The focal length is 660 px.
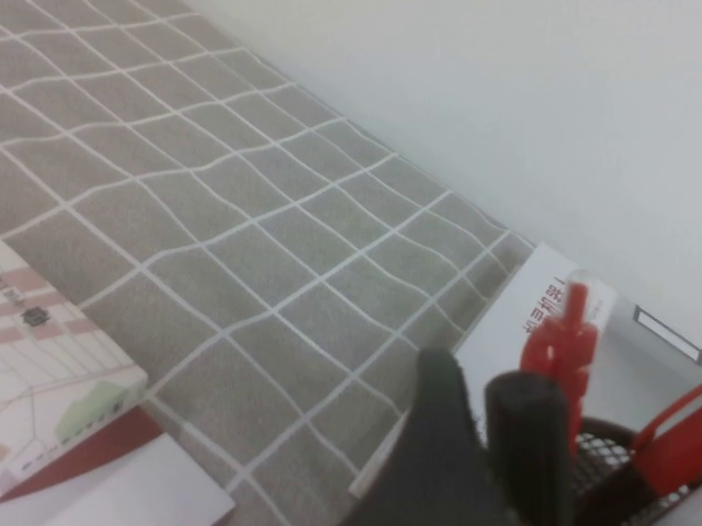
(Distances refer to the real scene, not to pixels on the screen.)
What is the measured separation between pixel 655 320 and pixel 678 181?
8.1cm

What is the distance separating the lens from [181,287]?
29.1 cm

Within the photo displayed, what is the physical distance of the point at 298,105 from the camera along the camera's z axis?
1.537 ft

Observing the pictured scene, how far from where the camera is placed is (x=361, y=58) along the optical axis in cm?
47.2

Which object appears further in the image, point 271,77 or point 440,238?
point 271,77

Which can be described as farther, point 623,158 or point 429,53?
point 429,53

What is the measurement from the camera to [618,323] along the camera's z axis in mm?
367

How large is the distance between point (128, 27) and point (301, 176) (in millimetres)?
170

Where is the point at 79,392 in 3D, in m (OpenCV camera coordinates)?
(-0.085, 0.040, 0.216)

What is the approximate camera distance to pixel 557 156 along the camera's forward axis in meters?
0.42

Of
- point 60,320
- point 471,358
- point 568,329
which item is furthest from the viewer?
point 471,358

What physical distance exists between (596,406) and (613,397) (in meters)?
0.01

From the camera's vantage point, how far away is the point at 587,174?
1.354 ft

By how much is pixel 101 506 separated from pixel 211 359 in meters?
0.07

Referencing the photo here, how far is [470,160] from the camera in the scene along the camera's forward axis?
45.5 centimetres

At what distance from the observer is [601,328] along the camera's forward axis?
35.4 cm

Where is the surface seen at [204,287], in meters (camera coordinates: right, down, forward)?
(-0.062, 0.008, 0.297)

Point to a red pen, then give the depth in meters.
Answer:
(564,335), 0.145 meters
